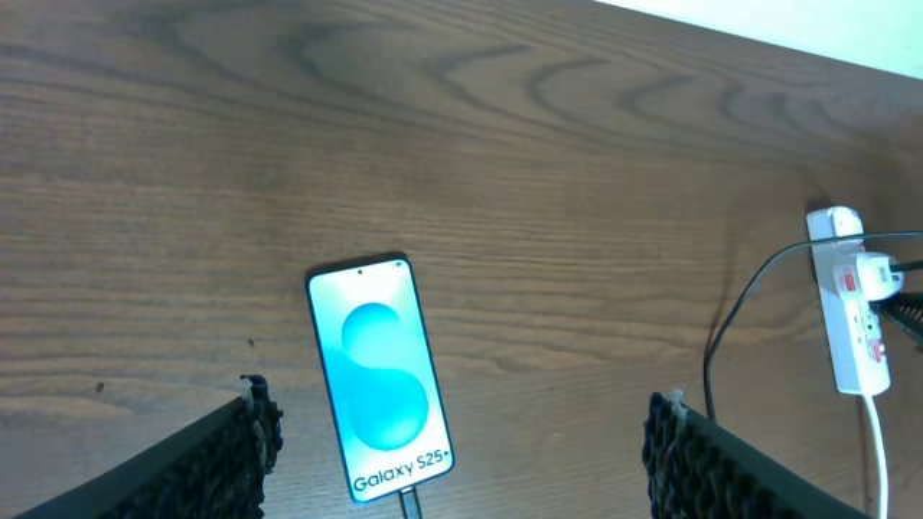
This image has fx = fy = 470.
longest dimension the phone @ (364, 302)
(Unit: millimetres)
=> 160 mm
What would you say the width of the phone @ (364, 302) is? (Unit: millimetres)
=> 72 mm
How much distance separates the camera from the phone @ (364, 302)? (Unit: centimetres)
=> 32.5 cm
